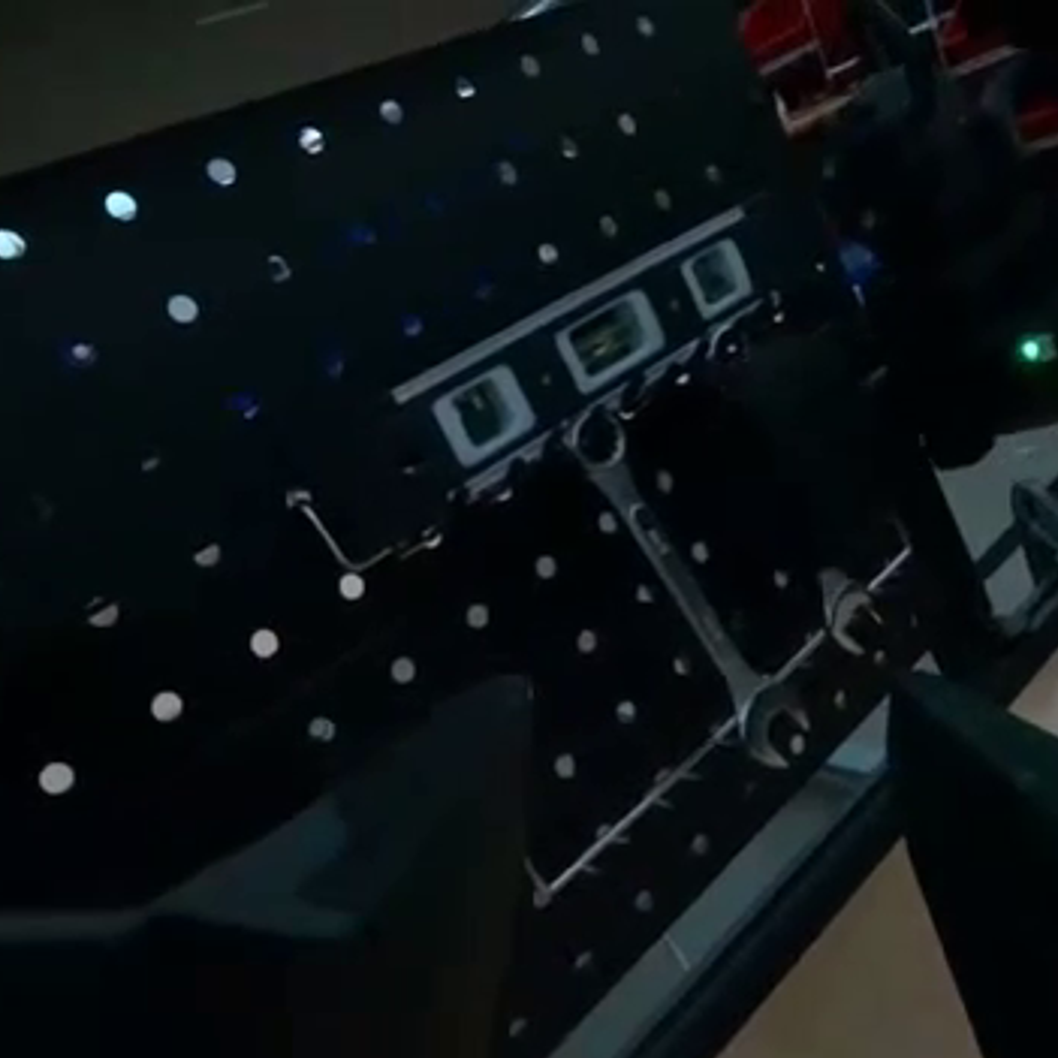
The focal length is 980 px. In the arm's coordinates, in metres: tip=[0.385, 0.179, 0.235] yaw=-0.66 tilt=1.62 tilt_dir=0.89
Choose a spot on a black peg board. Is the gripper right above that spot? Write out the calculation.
Black peg board: pixel (37, 658)
Going straight down, the gripper lands: below the image
Offset right in the image ≈ -0.177 m
Offset up in the image ≈ 0.138 m
Image right, in the arm's axes = (cos(yaw), sin(yaw)) = (cos(-0.66), sin(-0.66)) = (0.790, -0.613)
Image up, in the arm's axes = (-sin(yaw), cos(yaw)) = (0.613, 0.790)
Move = offset right × image right + offset up × image up = -0.177 × (0.790, -0.613) + 0.138 × (0.613, 0.790) = (-0.055, 0.218) m
Target = tip + move = (0.385, 0.179) + (-0.055, 0.218) = (0.330, 0.397) m
Distance to move = √((-0.055)² + 0.218²) = 0.225 m
Lined up (within 0.02 m)? 0.225 ≥ 0.02, so no
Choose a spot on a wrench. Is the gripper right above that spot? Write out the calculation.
Wrench: pixel (767, 703)
Going straight down, the gripper lands: below the image
Offset right in the image ≈ -0.005 m
Offset up in the image ≈ 0.274 m
Image right, in the arm's axes = (cos(yaw), sin(yaw)) = (cos(-0.66), sin(-0.66)) = (0.790, -0.613)
Image up, in the arm's axes = (-sin(yaw), cos(yaw)) = (0.613, 0.790)
Move = offset right × image right + offset up × image up = -0.005 × (0.790, -0.613) + 0.274 × (0.613, 0.790) = (0.164, 0.220) m
Target = tip + move = (0.385, 0.179) + (0.164, 0.220) = (0.549, 0.399) m
Distance to move = √(0.164² + 0.220²) = 0.274 m
Lined up (within 0.02 m)? 0.274 ≥ 0.02, so no
